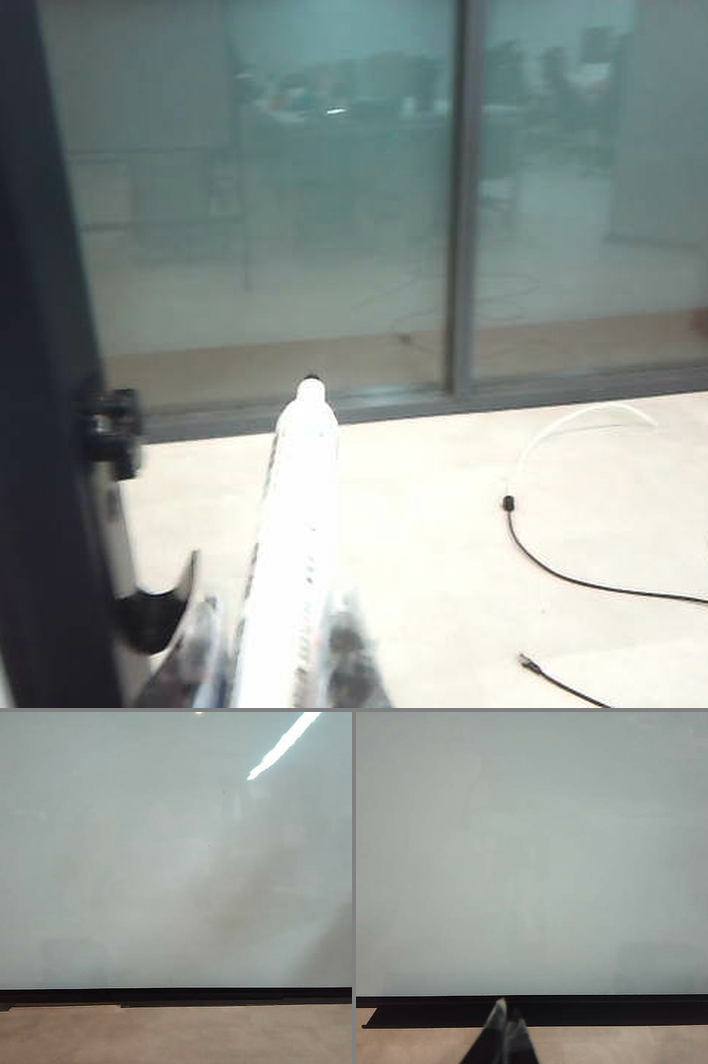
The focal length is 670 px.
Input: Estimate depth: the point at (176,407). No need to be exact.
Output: Estimated at 6 ft.
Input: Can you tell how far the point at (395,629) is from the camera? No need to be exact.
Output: Maybe 4 ft.
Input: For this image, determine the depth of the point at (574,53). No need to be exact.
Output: It's about 5 ft away.
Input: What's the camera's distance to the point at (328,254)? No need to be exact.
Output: The depth is 6 ft.
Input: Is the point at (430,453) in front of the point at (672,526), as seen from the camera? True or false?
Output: False.
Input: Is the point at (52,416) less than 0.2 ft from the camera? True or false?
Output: False.
